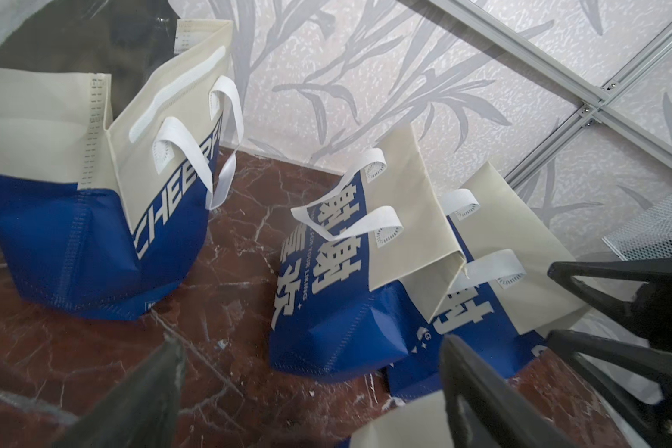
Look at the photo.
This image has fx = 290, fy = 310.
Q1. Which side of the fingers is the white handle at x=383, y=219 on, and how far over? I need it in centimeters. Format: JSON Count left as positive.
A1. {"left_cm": -6.5}

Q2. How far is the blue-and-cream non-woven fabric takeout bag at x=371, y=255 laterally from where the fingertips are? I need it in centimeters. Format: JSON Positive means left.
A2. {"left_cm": -5.5}

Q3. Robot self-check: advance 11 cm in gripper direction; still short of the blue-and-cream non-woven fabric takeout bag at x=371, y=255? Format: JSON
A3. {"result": true}

